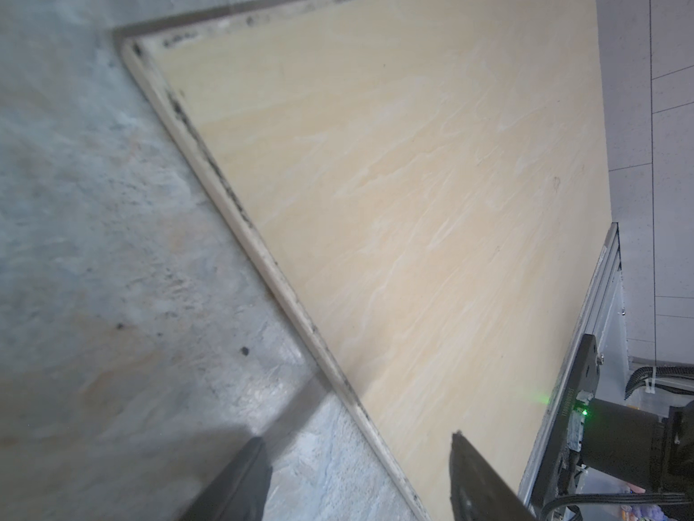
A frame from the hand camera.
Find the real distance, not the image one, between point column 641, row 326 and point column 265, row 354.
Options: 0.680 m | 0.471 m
0.680 m
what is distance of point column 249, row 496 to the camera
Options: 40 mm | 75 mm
75 mm
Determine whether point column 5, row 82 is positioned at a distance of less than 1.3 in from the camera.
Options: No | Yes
No
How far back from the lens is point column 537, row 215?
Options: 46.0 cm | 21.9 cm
21.9 cm
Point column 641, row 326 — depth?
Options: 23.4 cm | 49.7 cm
49.7 cm
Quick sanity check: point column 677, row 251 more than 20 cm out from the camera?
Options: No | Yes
Yes
